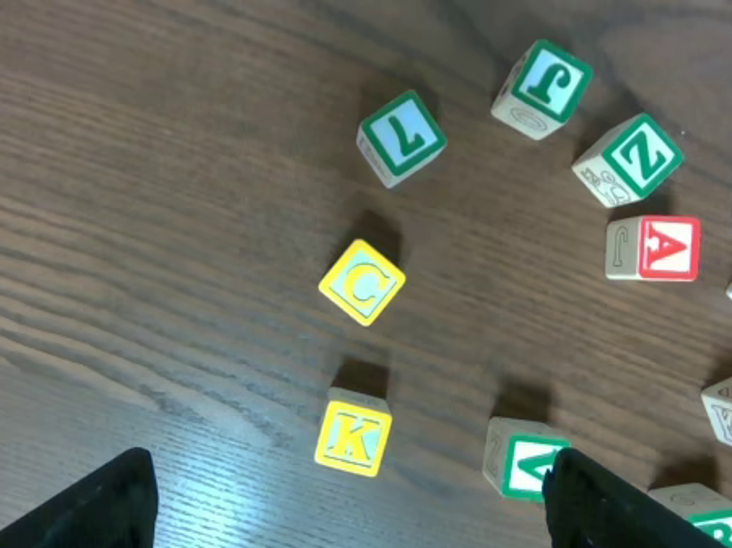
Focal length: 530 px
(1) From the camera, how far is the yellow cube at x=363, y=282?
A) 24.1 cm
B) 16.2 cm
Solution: A)
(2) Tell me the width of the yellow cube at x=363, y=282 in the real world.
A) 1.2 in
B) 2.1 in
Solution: A)
